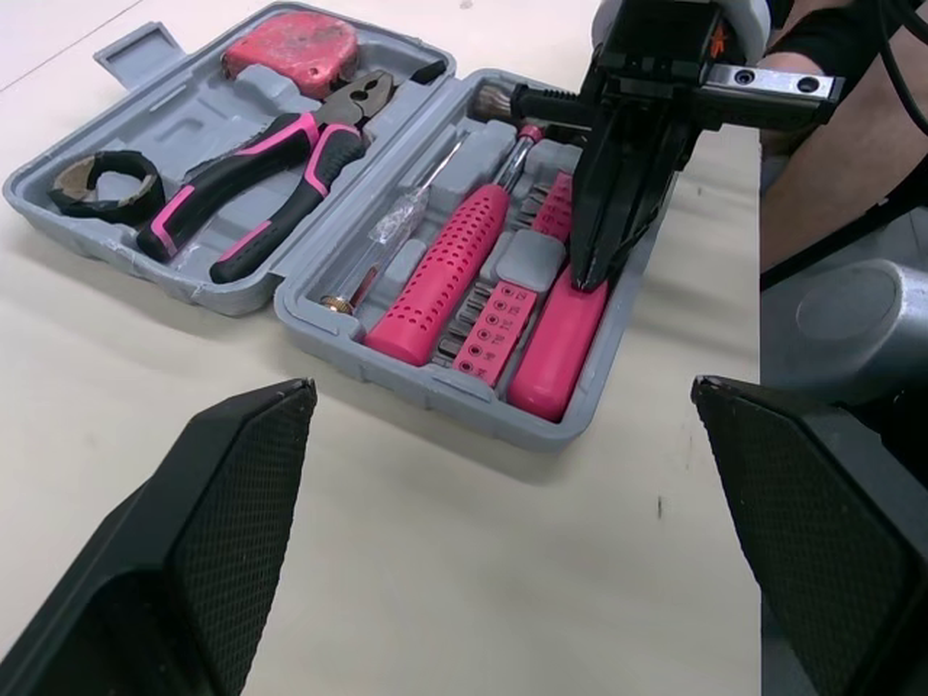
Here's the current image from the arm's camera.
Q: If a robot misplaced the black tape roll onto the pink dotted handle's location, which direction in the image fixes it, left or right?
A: left
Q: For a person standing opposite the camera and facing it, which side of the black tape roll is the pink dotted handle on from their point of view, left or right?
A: left
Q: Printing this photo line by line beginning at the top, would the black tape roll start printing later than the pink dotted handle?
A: no
